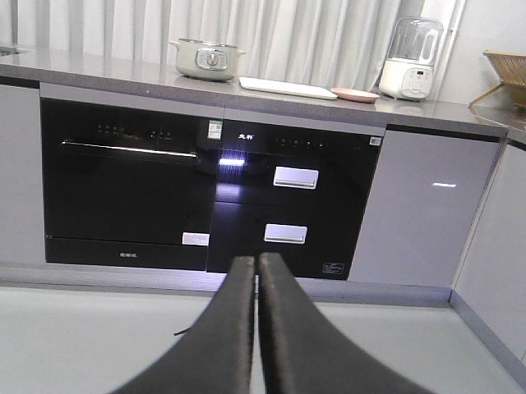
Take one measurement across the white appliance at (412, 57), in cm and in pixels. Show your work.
Real span ≈ 21.9 cm
Opposite edges: (387, 53), (434, 62)
Span in pixels = √((434 - 387)² + (62 - 53)²) = 48 px
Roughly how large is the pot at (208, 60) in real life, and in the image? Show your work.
Real span ≈ 23.3 cm
Opposite edges: (176, 56), (237, 64)
Span in pixels = √((237 - 176)² + (64 - 56)²) = 62 px
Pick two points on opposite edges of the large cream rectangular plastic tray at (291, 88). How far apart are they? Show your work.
Real span ≈ 38.2 cm
Opposite edges: (240, 82), (336, 94)
Span in pixels = √((336 - 240)² + (94 - 82)²) = 97 px
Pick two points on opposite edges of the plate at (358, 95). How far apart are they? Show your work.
Real span ≈ 18.0 cm
Opposite edges: (331, 91), (376, 99)
Span in pixels = √((376 - 331)² + (99 - 91)²) = 46 px
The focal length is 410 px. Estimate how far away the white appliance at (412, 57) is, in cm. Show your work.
Depth = focal length × real span / span in pixels = 410 × 21.9 / 48 = 187.1 cm
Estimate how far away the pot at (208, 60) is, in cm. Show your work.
Depth = focal length × real span / span in pixels = 410 × 23.3 / 62 = 154.1 cm
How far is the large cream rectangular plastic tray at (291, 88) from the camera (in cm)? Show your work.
Depth = focal length × real span / span in pixels = 410 × 38.2 / 97 = 161.5 cm
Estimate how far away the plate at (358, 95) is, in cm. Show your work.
Depth = focal length × real span / span in pixels = 410 × 18.0 / 46 = 160.4 cm
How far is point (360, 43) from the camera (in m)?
1.974
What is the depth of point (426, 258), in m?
1.710
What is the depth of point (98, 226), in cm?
149.5
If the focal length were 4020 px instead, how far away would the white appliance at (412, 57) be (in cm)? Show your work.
Depth = focal length × real span / span in pixels = 4020 × 21.9 / 48 = 1834.1 cm
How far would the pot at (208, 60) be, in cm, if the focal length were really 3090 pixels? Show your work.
Depth = focal length × real span / span in pixels = 3090 × 23.3 / 62 = 1161.2 cm
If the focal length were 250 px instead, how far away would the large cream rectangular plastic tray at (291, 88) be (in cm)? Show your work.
Depth = focal length × real span / span in pixels = 250 × 38.2 / 97 = 98.5 cm
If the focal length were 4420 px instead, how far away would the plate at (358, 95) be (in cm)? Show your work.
Depth = focal length × real span / span in pixels = 4420 × 18.0 / 46 = 1729.6 cm
